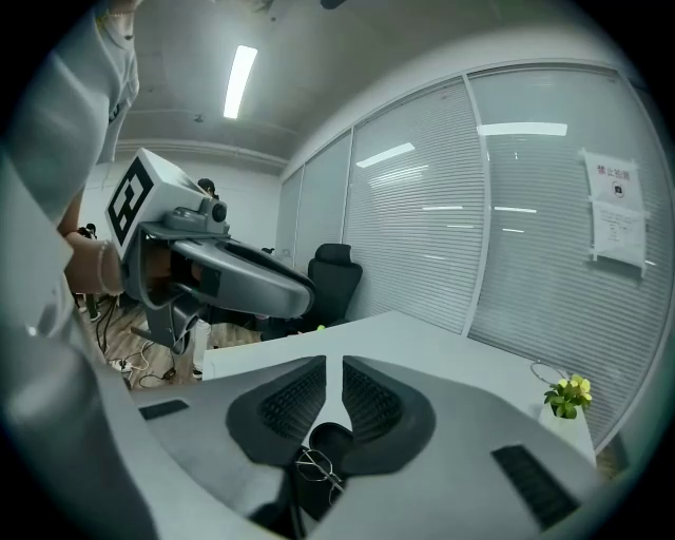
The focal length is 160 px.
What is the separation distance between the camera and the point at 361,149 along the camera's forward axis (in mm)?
1177

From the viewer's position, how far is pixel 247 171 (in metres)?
2.35

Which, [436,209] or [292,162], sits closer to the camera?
[436,209]

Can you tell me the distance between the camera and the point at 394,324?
75.7cm

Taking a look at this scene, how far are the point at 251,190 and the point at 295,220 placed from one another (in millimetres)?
1245

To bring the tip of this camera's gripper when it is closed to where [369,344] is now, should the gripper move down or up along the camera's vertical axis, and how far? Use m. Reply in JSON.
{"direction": "down", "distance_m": 0.221}

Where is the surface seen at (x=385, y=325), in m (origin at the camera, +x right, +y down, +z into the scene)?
(0.233, 0.258, 0.738)

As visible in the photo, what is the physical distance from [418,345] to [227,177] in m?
3.38

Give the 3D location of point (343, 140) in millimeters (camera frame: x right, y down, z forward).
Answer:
(57, -1342, 1346)

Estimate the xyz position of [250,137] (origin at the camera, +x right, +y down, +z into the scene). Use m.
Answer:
(-1.576, -2.445, 2.148)

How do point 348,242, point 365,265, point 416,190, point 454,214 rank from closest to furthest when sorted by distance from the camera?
point 454,214, point 416,190, point 365,265, point 348,242

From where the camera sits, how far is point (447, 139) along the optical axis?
65.0cm

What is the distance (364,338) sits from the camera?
61.3 centimetres

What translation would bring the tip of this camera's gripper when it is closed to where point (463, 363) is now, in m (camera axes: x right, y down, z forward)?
(0.458, 0.273, 0.329)

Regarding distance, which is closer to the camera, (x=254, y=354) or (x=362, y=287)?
(x=254, y=354)

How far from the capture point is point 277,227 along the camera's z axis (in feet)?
9.07

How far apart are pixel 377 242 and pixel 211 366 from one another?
1100mm

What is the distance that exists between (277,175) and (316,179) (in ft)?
4.88

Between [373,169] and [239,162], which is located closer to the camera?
[373,169]

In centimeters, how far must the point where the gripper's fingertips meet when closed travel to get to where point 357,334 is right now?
56.9

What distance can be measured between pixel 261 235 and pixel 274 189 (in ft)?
3.01

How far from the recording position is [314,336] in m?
0.58

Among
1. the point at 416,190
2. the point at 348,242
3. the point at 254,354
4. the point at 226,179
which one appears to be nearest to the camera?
the point at 254,354

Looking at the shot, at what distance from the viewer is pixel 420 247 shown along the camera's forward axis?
2.803 feet

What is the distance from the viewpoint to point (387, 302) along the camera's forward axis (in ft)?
3.39

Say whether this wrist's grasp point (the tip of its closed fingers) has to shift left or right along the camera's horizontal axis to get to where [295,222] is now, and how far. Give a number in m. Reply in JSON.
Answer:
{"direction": "left", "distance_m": 0.583}

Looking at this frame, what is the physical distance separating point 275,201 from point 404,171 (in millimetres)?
2508
